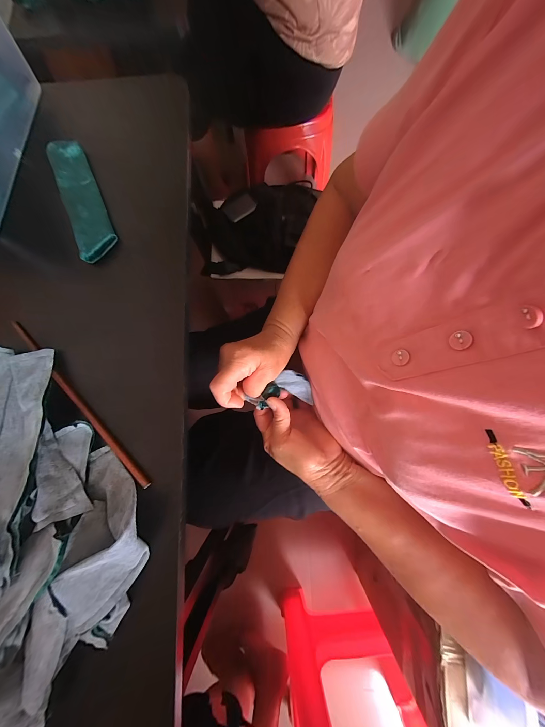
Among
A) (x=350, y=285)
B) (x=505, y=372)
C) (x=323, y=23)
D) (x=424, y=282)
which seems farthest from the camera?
(x=323, y=23)

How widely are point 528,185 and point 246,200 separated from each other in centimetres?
56.7

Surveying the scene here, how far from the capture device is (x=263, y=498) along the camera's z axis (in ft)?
1.20

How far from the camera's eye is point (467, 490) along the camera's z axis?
163mm

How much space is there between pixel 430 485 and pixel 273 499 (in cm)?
24.3

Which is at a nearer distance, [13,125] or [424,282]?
[424,282]

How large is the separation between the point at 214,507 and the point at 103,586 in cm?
17.8

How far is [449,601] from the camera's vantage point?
218mm

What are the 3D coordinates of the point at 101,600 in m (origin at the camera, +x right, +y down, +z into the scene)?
(-0.142, 0.197, 0.203)

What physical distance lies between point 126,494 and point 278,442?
16.1cm

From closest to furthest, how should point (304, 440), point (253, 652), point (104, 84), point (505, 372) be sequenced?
1. point (505, 372)
2. point (304, 440)
3. point (104, 84)
4. point (253, 652)

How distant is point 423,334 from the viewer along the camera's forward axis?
0.585ft

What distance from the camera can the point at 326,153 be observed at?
792mm

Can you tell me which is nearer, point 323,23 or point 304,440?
point 304,440

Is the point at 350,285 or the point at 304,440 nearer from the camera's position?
the point at 350,285

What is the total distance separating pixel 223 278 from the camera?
0.59 meters

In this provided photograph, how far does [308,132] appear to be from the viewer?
72.9 cm

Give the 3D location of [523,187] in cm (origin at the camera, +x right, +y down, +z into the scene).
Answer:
(13.2, -9.3, 12.9)

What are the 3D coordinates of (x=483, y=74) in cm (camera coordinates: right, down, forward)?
(11.7, -16.1, 13.6)

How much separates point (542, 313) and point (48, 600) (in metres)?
0.39

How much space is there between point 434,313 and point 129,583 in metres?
0.34

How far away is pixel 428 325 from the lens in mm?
176

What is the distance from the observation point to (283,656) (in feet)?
2.55
